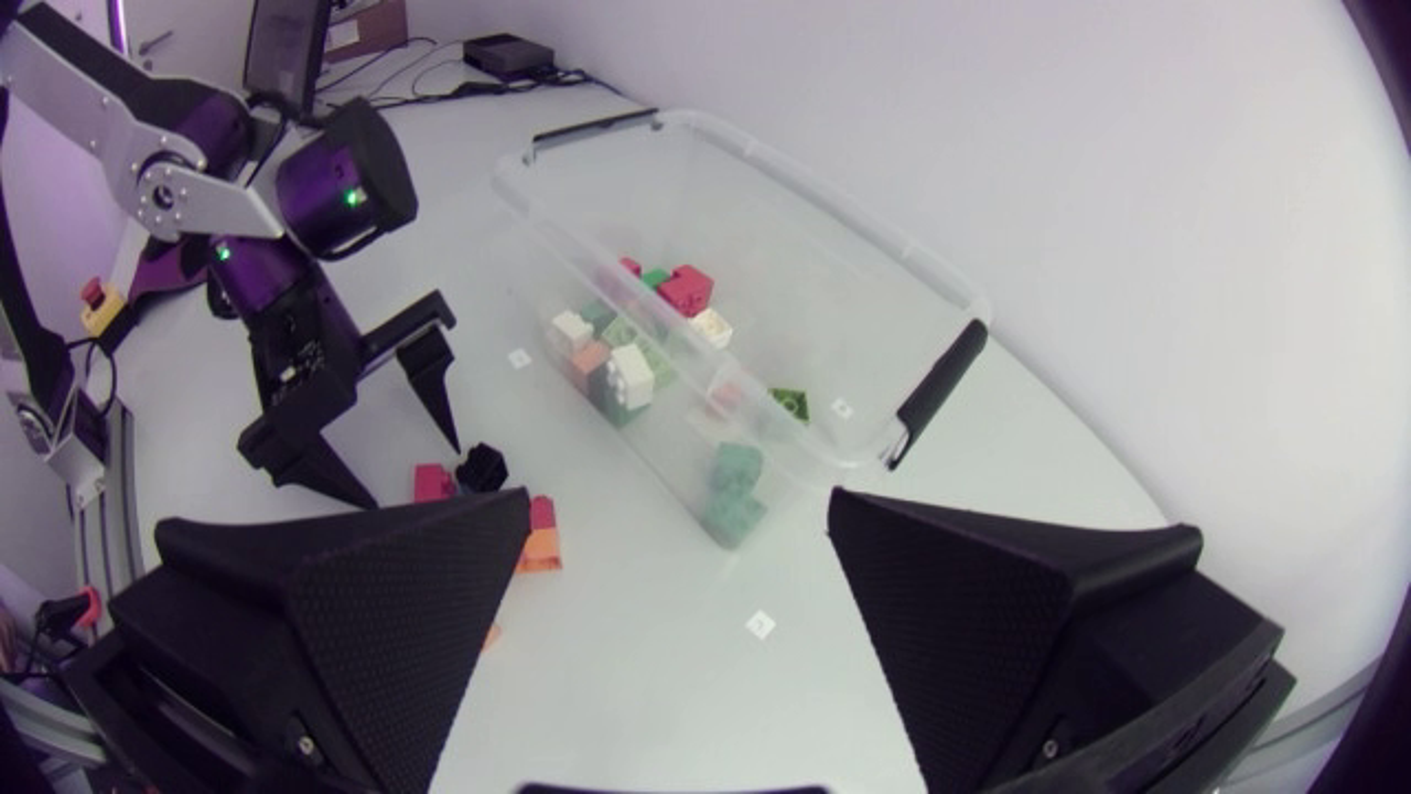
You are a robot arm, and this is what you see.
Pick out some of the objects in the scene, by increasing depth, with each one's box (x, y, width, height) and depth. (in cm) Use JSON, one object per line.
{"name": "green toy block", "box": [712, 443, 51, 53], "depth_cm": 25.3}
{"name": "green toy block", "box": [600, 315, 39, 33], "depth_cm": 27.4}
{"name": "red toy block", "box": [414, 463, 42, 40], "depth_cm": 29.3}
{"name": "green toy block", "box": [703, 494, 64, 55], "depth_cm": 29.6}
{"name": "red toy block", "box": [529, 496, 27, 33], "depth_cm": 29.6}
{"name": "white toy block", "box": [606, 344, 49, 66], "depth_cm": 29.7}
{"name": "red toy block", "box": [569, 340, 42, 55], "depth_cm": 32.6}
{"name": "white toy block", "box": [549, 311, 44, 46], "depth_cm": 34.6}
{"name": "clear plastic bin", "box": [492, 110, 498, 437], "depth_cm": 34.9}
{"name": "green toy block", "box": [589, 366, 61, 62], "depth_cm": 35.6}
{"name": "red toy block", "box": [657, 265, 57, 53], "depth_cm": 39.4}
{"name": "white toy block", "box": [690, 307, 42, 44], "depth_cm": 43.2}
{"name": "brown cardboard box", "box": [324, 0, 84, 62], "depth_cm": 143.3}

